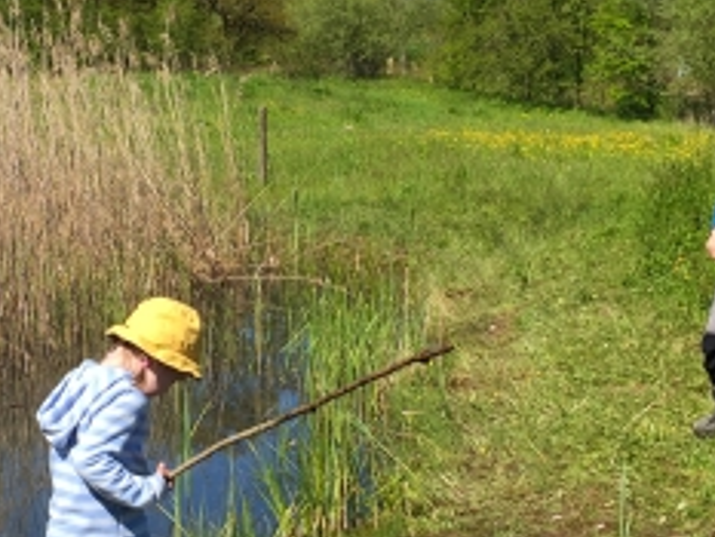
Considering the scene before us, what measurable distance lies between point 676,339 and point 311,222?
21.0 ft

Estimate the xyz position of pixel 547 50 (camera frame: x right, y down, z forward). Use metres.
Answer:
(5.29, -6.13, 41.82)

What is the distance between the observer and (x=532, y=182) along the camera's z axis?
18206mm

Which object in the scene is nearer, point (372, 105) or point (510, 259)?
point (510, 259)

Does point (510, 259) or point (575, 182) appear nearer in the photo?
point (510, 259)

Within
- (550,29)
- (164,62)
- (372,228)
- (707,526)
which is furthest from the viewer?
(550,29)

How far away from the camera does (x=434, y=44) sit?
5085 cm

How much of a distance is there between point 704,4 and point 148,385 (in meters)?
37.8

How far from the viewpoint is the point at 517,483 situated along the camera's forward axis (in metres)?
6.66

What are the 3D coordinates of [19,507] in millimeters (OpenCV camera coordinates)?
(-1522, 1083, 6416)

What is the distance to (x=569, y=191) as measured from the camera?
17.4m

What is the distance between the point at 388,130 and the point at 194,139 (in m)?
15.5

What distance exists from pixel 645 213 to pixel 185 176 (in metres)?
3.99

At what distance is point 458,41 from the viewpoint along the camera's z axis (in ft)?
143

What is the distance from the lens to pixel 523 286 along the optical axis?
38.0 ft

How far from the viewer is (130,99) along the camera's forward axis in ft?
36.2

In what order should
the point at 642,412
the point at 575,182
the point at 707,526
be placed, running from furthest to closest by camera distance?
the point at 575,182 → the point at 642,412 → the point at 707,526

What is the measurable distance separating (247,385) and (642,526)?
12.1 feet

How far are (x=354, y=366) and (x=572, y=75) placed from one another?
36000 millimetres

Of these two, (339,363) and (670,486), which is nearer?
(670,486)

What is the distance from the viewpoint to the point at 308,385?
319 inches

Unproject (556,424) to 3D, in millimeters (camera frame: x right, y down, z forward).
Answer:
(991, 787, 7437)

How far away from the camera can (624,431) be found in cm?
724
